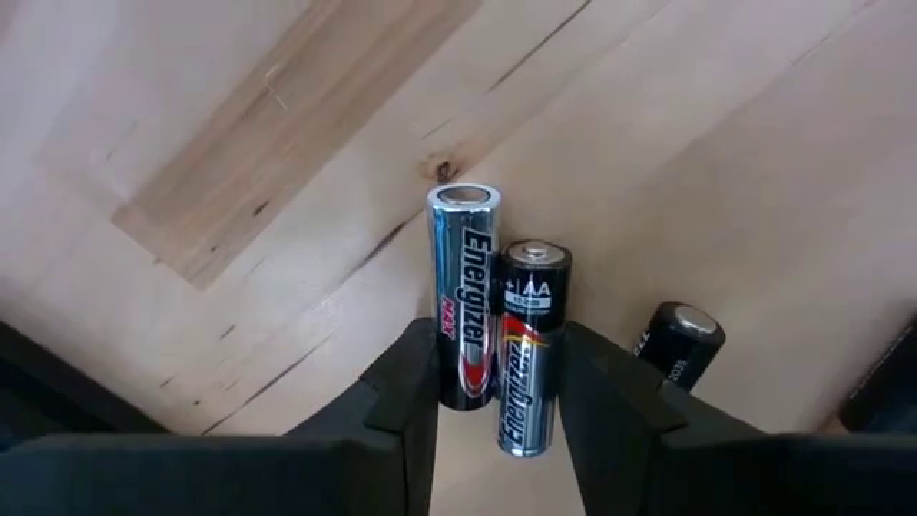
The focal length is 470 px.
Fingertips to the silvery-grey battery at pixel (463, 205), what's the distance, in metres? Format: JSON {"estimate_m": 0.044}
